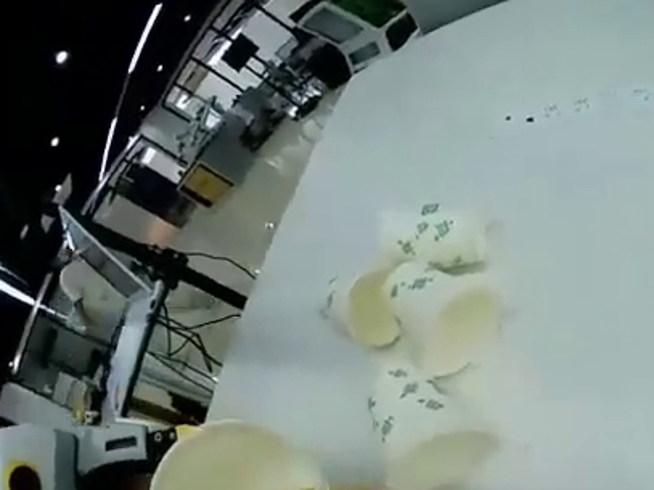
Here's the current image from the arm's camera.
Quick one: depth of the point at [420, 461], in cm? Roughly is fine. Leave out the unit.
18
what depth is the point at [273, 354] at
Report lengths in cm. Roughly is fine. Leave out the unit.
46
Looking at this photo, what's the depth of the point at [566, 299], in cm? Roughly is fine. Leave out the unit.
21
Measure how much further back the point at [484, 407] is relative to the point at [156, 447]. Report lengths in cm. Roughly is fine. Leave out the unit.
7
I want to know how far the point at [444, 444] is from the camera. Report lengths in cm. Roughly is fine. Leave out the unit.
18
